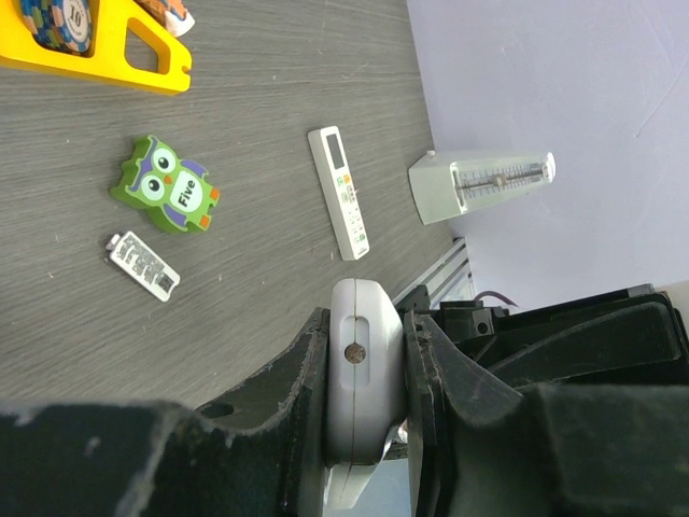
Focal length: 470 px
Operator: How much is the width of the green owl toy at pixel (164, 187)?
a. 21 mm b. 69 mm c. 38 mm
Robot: b
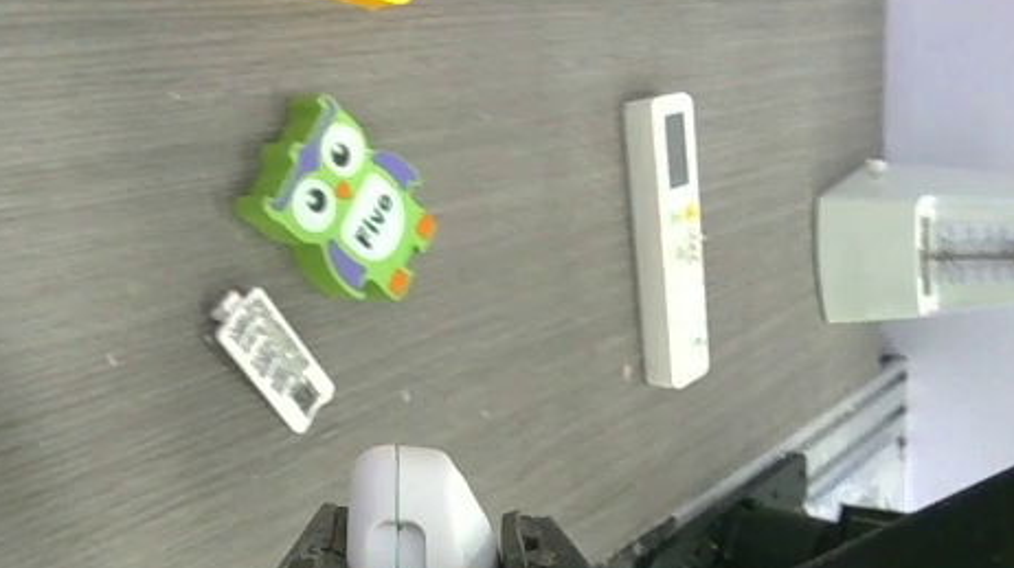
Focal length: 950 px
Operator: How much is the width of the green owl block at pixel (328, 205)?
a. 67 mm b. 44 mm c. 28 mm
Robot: a
